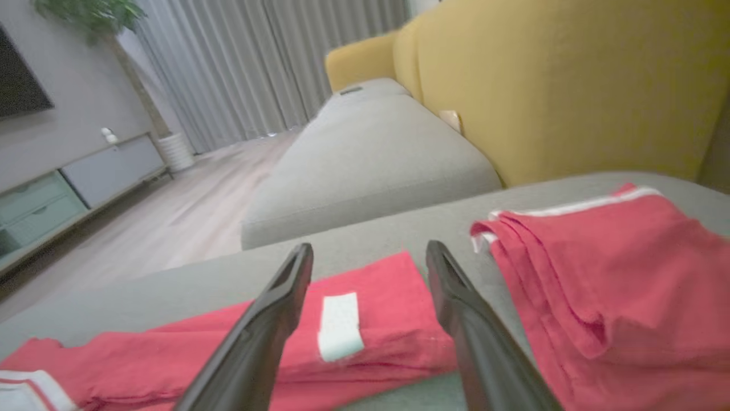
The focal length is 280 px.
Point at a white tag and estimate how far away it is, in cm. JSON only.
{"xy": [340, 343], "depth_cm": 16.3}
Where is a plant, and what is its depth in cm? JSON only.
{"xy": [100, 17], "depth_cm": 235.2}
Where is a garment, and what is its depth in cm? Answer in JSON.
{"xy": [130, 371], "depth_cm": 20.4}
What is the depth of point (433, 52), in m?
0.999
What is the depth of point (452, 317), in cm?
8.0
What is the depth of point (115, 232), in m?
1.856
